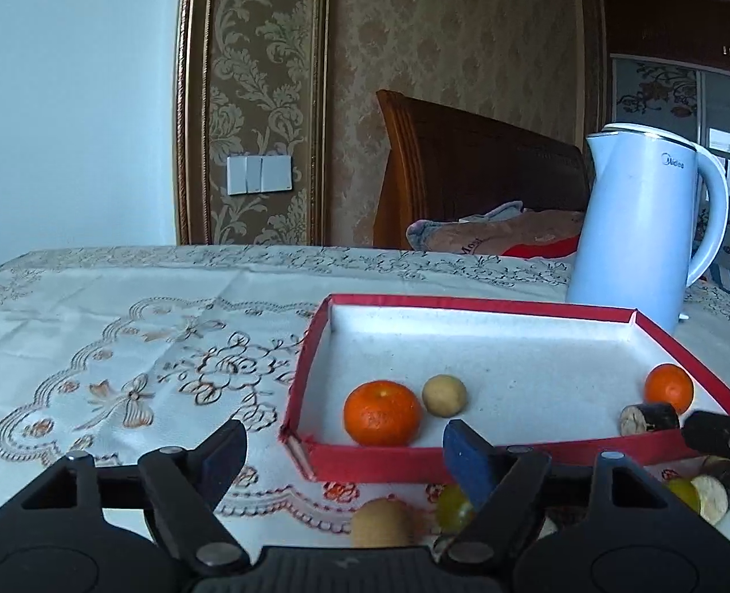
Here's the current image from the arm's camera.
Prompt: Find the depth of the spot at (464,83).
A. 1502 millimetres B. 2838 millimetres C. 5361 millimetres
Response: A

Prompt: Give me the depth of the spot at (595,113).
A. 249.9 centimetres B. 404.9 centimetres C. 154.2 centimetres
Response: A

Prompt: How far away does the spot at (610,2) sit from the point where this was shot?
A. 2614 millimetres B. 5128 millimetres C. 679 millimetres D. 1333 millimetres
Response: A

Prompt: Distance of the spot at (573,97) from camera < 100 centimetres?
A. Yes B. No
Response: B

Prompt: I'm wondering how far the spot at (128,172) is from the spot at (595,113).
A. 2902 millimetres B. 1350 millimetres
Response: A

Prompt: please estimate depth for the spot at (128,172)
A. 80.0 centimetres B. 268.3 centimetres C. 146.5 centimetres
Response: A

